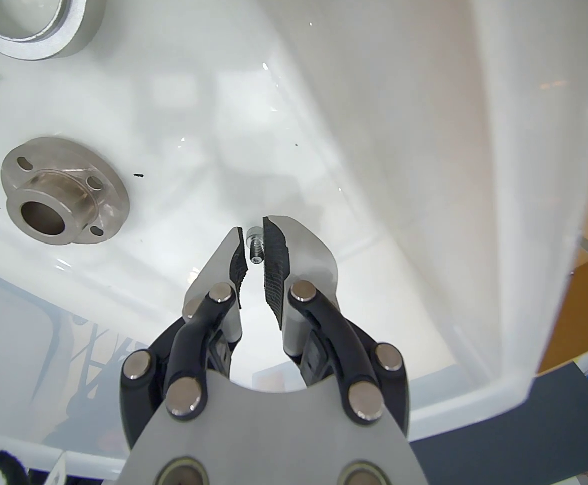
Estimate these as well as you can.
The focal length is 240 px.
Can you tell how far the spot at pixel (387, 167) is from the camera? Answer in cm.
In camera coordinates, the spot at pixel (387, 167) has a depth of 12.6 centimeters.

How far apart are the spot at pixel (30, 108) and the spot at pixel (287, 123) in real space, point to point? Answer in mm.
The 3D distance between the spot at pixel (30, 108) and the spot at pixel (287, 123) comes to 108 millimeters.

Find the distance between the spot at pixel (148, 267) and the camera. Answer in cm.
From the lens, the spot at pixel (148, 267) is about 15.3 centimeters away.

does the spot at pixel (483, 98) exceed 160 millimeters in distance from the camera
No

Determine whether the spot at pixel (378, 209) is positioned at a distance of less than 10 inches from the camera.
Yes

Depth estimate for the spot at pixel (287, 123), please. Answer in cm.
The spot at pixel (287, 123) lies at roughly 10.6 centimeters from the camera.

